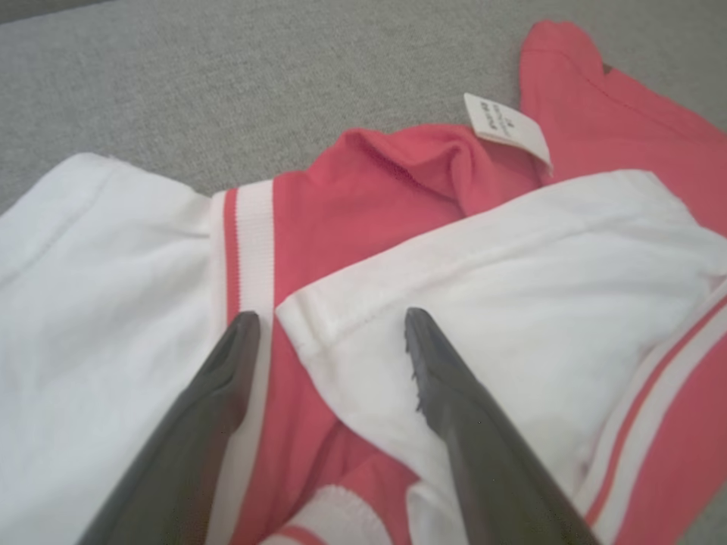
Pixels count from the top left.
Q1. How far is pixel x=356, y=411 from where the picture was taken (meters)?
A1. Approx. 0.089 meters.

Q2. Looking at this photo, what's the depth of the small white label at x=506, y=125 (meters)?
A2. Approx. 0.131 meters.

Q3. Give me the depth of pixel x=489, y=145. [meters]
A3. Approx. 0.131 meters.

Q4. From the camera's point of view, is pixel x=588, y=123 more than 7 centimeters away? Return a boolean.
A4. True

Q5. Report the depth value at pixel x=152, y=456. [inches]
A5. Approx. 2.3 inches.

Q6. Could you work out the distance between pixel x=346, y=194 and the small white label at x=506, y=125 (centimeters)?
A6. Approx. 6.2 centimeters.

